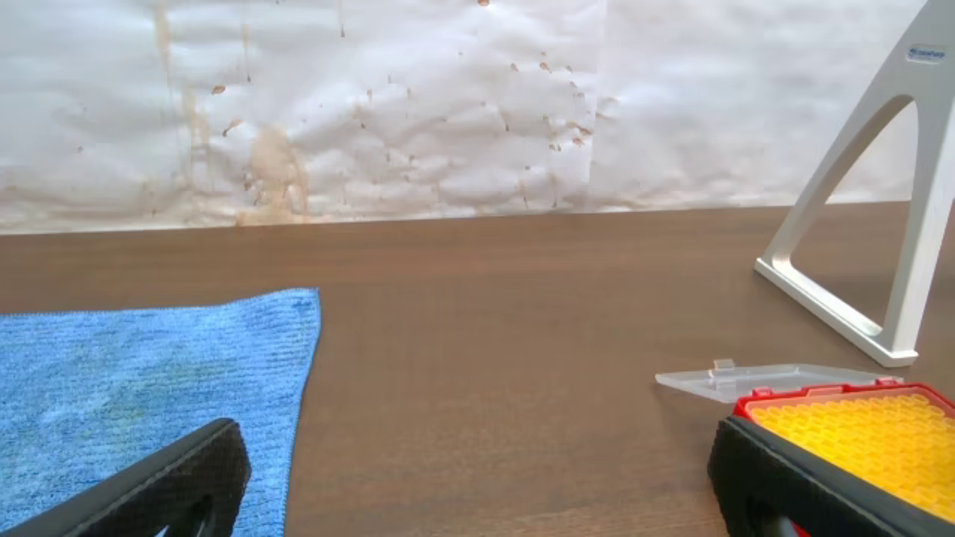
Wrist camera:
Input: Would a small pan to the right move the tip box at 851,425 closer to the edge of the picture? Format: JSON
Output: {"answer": "no"}
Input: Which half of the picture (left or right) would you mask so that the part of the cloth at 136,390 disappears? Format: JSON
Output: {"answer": "left"}
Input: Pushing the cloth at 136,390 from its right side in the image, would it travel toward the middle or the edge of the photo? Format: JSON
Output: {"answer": "the edge"}
